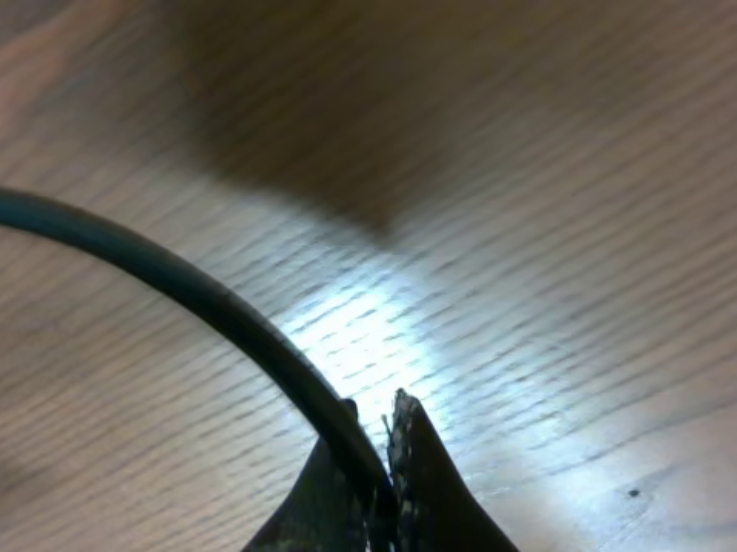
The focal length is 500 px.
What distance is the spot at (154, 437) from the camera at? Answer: 15.1 centimetres
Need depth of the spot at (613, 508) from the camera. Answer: 17.0 centimetres
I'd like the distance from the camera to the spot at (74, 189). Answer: 12.1 centimetres
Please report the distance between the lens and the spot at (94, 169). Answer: 11.9 centimetres
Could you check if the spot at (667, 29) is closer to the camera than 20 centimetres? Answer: yes
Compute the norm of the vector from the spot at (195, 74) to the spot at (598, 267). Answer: 11.2 centimetres
